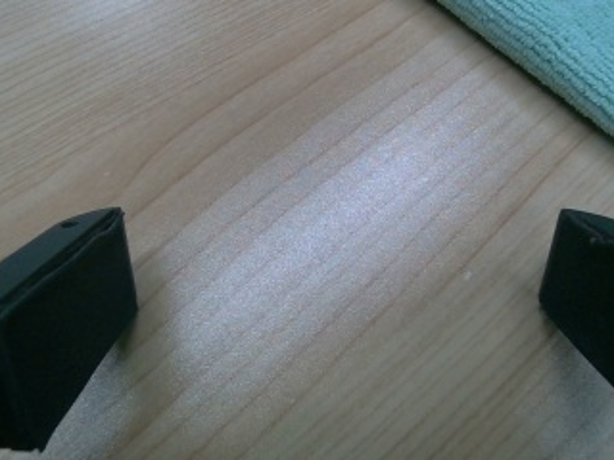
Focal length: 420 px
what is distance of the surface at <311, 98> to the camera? The estimated depth of the surface at <311, 98> from the camera is 0.119 meters.
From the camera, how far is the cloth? The photo places the cloth at a depth of 0.117 meters.
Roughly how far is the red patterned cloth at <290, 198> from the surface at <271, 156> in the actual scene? I can't tell, because I don't see any red patterned cloth.
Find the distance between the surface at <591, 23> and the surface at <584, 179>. The surface at <591, 23> and the surface at <584, 179> sit about 0.052 meters from each other.
